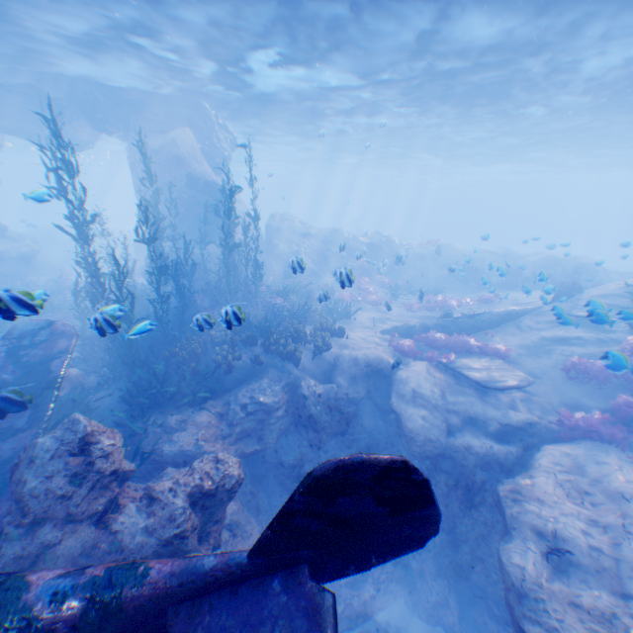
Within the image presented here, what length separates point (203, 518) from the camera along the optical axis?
5.58 metres

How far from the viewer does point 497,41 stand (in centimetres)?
1328

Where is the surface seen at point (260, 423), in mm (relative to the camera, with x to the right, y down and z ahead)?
(-1741, 3343, 9859)

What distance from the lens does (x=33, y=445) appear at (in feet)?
16.3

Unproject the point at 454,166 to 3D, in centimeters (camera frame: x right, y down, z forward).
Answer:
(2090, -2270, 4794)

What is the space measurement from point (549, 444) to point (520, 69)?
17.6 m

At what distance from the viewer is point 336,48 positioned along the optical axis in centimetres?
1437

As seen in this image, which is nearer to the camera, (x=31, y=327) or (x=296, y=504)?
(x=296, y=504)

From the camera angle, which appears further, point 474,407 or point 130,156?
point 130,156

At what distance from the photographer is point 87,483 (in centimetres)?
495

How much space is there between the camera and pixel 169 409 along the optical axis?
351 inches

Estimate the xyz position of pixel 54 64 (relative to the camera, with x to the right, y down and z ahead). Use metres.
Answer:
(-14.05, -13.52, 17.00)

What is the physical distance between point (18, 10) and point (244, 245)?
1206cm

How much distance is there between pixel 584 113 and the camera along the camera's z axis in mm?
21938

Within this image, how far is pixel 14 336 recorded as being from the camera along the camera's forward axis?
8.19 m

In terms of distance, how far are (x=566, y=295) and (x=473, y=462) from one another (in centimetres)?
1163

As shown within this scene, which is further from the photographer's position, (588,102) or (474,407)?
(588,102)

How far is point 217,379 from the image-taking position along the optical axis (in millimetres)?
10602

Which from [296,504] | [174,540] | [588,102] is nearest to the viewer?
[296,504]

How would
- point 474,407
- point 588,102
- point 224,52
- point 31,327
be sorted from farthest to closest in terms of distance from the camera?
point 588,102 → point 224,52 → point 474,407 → point 31,327

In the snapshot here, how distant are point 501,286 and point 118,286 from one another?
24.0 meters

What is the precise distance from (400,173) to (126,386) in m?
60.5

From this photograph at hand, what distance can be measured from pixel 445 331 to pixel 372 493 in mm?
13772
